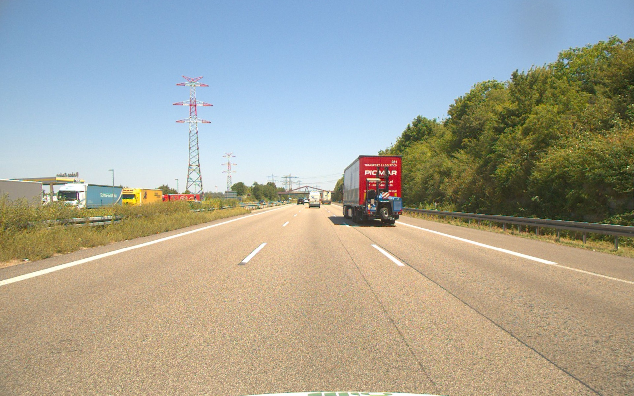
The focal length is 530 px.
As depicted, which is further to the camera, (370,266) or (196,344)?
(370,266)

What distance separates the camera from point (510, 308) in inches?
299

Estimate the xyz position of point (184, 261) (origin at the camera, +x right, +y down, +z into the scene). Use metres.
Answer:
(-3.31, 1.54, 12.86)

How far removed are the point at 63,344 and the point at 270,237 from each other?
15162mm

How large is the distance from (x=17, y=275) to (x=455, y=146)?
53.7 meters

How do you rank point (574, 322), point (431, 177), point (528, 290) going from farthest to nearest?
1. point (431, 177)
2. point (528, 290)
3. point (574, 322)

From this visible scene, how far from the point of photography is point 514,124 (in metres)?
38.9

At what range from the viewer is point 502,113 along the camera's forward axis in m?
39.9

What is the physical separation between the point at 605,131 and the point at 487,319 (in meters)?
20.6

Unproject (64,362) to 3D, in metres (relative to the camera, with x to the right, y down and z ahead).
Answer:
(-2.42, 1.50, 5.01)

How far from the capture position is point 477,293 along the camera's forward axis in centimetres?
885

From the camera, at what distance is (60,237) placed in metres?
15.4

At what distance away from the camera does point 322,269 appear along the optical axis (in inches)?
459

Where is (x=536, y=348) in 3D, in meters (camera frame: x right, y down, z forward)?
(2.21, 1.52, 5.51)

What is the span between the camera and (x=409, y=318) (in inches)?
270

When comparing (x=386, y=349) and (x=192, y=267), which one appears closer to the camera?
(x=386, y=349)

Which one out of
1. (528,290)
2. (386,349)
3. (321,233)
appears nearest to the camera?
(386,349)

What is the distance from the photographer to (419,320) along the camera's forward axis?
22.2 ft

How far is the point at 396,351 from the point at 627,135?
20.5 meters

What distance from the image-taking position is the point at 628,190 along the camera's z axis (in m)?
21.3

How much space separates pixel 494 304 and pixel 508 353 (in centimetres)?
279

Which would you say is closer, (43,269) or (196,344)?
(196,344)

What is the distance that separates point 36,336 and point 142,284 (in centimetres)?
363
